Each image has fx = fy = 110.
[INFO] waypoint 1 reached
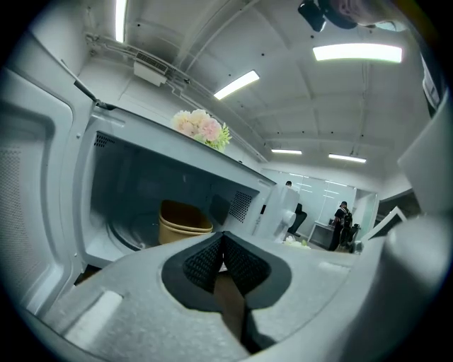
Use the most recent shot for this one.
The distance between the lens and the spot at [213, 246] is 8.5 centimetres.
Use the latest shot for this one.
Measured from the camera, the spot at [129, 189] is 26.7 centimetres away.
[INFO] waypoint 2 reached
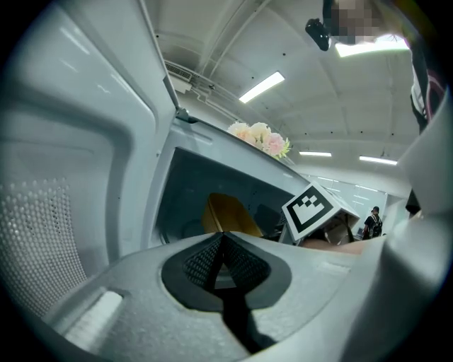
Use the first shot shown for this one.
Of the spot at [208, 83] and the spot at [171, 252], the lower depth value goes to the spot at [171, 252].
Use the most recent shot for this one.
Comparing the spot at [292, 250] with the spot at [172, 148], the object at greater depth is the spot at [172, 148].
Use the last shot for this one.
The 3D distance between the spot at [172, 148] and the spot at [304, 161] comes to 579.6 centimetres.
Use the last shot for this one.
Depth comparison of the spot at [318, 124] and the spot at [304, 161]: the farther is the spot at [304, 161].
